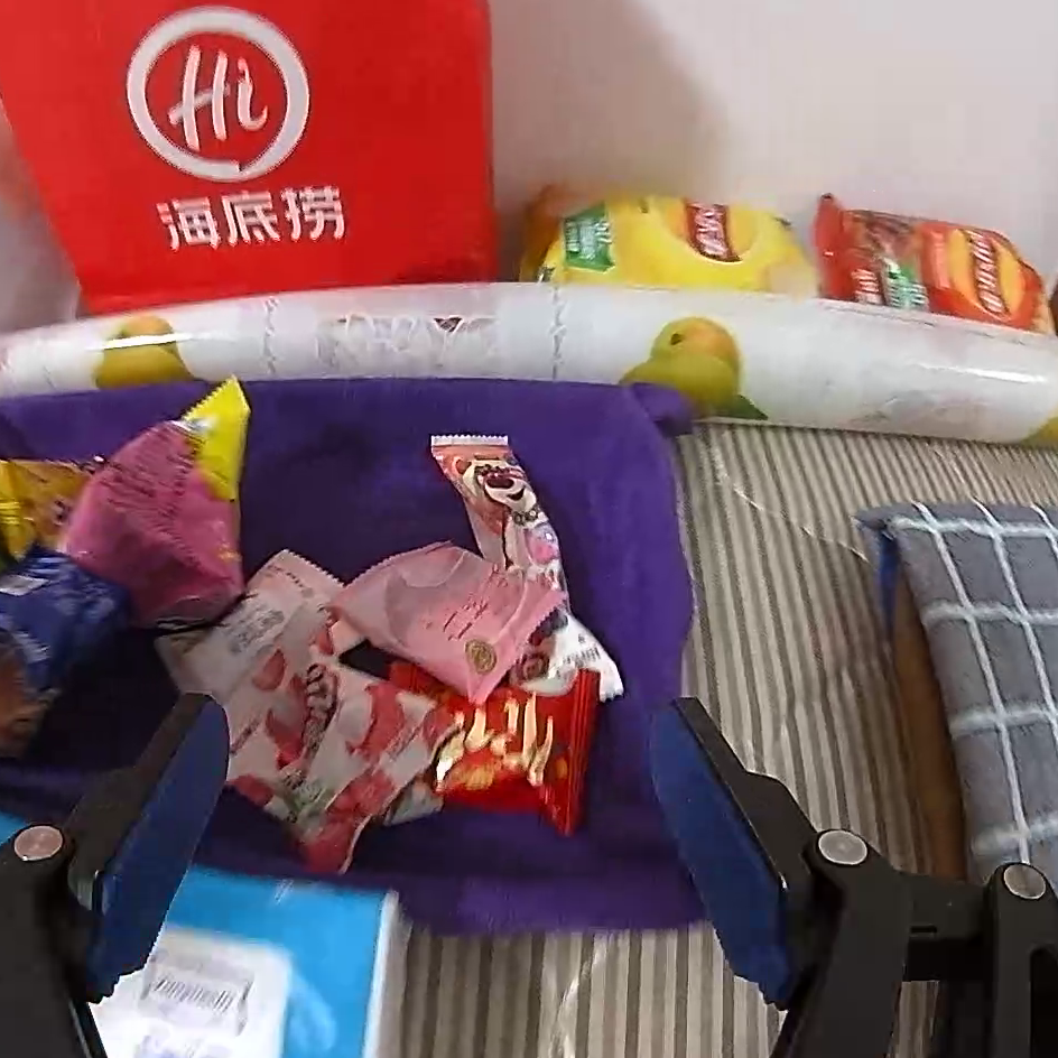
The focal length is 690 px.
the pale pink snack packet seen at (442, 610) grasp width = 0.042 meters
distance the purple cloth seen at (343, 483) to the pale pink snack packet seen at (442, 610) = 0.094 meters
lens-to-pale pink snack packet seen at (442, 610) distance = 0.230 meters
